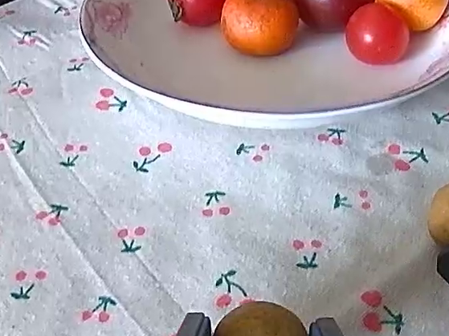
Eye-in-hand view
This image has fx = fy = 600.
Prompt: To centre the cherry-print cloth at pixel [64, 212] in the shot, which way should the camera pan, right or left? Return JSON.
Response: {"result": "left"}

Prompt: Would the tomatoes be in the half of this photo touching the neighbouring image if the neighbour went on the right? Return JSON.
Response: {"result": "yes"}

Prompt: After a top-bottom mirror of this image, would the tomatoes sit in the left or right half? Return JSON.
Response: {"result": "right"}

